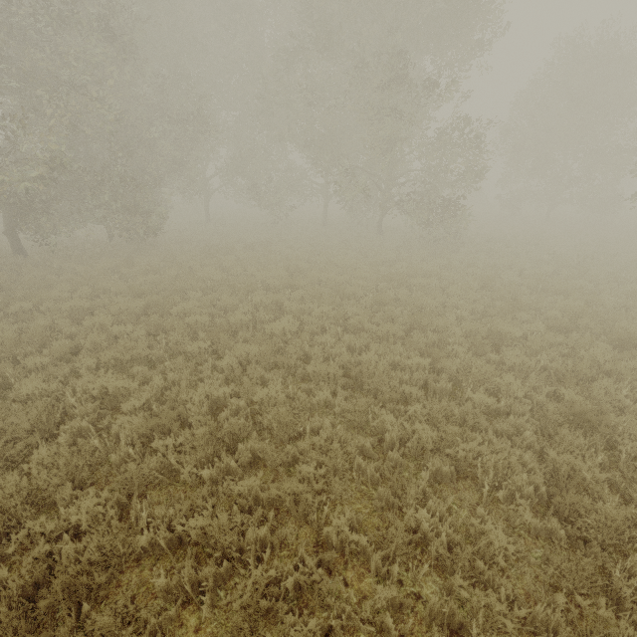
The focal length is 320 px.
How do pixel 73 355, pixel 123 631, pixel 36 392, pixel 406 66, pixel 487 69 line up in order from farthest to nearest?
pixel 487 69 → pixel 406 66 → pixel 73 355 → pixel 36 392 → pixel 123 631

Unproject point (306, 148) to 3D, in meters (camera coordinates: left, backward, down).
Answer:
(0.80, -20.48, -10.91)

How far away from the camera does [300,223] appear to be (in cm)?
2519

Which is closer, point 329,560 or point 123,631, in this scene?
point 123,631

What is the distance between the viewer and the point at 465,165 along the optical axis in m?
16.0

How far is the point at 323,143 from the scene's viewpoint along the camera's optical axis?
19094 mm

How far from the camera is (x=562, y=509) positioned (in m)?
3.96

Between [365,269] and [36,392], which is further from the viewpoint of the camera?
[365,269]

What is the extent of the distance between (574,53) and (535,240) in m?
13.4

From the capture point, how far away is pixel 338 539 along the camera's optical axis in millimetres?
3701

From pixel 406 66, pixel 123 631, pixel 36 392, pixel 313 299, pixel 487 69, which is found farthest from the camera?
pixel 487 69

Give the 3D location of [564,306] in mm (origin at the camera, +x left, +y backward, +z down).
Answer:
(-7408, -9578, -374)

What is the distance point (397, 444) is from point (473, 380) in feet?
7.54

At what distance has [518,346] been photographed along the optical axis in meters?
7.54

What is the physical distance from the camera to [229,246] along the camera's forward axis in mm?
17250

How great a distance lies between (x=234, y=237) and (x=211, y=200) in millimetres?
31321

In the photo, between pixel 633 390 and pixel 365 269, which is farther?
pixel 365 269

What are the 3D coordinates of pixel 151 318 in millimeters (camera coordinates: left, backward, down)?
(4363, -8336, 13)

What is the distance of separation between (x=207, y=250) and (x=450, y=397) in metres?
14.6

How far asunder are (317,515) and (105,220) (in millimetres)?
18129

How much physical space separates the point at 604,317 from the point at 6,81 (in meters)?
21.9

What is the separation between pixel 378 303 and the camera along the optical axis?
9906 millimetres

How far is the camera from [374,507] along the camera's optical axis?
418 centimetres
